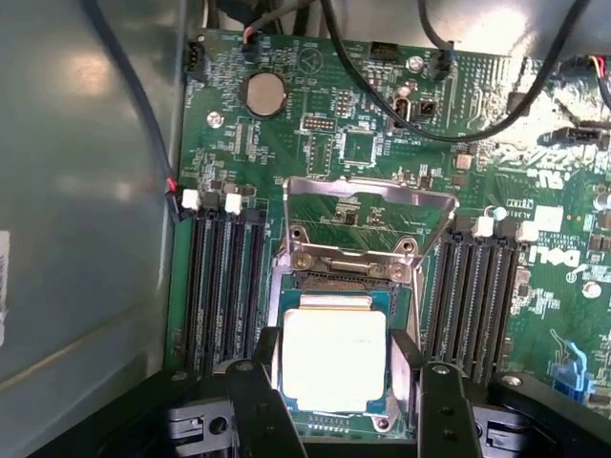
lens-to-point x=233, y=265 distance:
19.4 centimetres
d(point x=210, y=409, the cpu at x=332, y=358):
5.8 centimetres
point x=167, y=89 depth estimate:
17.6 centimetres
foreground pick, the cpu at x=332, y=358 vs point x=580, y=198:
The cpu at x=332, y=358
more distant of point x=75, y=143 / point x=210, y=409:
Point x=75, y=143
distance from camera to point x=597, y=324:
18.8 centimetres
